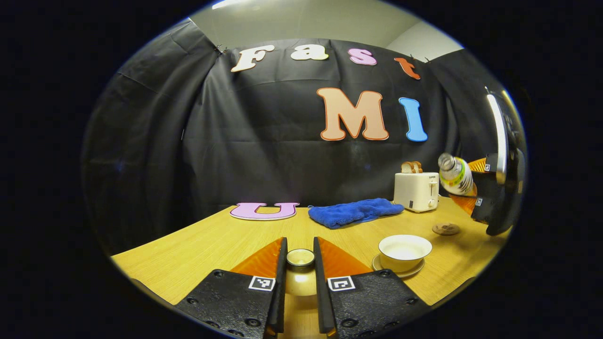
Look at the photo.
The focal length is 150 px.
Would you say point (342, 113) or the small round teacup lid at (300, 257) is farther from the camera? Point (342, 113).
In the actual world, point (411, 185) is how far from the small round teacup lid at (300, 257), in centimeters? 60.1 cm.
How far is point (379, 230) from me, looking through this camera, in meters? 0.353 m.
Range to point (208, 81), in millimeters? 696 mm.
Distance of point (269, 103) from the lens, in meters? 0.739 m.
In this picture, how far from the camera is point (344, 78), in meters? 0.712 m.
